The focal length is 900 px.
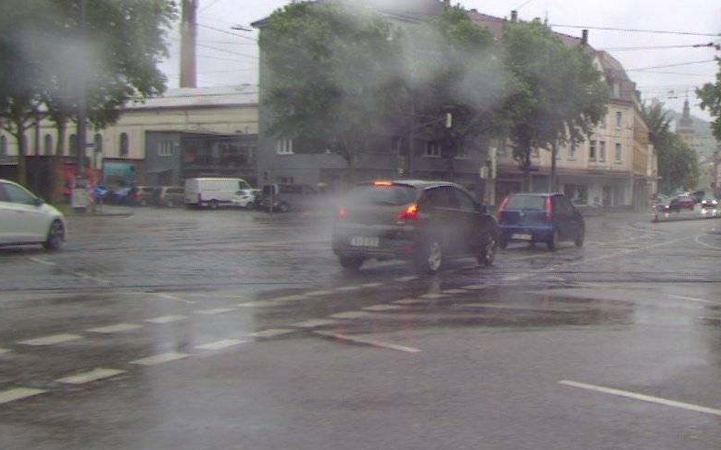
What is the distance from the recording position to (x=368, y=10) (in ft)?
199

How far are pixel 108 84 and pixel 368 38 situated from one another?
2072 centimetres

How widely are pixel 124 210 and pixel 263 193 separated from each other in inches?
685

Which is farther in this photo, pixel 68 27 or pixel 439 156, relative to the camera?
pixel 439 156

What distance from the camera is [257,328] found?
886cm

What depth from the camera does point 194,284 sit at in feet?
42.3

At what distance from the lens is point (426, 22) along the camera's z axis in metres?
65.1

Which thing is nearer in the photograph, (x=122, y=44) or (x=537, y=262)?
(x=537, y=262)

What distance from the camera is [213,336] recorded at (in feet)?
27.1

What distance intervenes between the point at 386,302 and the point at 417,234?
1.24 m

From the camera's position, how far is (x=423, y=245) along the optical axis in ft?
49.9

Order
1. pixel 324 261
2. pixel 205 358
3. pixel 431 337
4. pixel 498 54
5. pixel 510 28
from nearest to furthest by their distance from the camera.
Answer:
pixel 205 358, pixel 431 337, pixel 324 261, pixel 498 54, pixel 510 28

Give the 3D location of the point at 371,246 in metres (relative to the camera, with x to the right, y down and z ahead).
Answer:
(0.21, 0.34, 14.79)

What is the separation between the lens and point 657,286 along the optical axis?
42.1 ft

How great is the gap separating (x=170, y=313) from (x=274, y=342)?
2048 millimetres

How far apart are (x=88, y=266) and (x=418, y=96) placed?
2596 cm

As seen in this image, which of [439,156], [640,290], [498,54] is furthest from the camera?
[439,156]

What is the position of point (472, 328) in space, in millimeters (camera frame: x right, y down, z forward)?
(1133, 994, 8986)

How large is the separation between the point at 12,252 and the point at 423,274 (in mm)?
8101

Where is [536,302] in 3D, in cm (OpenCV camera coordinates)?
(437, 186, 2207)

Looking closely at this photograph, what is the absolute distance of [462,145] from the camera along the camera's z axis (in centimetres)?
6582

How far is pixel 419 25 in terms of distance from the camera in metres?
64.3

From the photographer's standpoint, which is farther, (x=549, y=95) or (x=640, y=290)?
(x=549, y=95)
